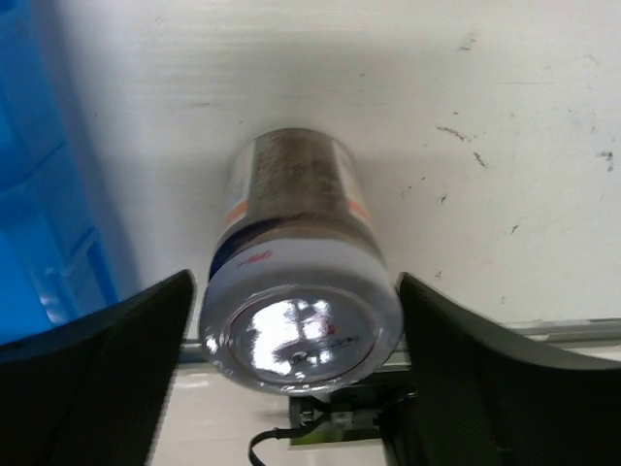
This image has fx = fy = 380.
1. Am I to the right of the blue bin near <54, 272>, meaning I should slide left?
Yes
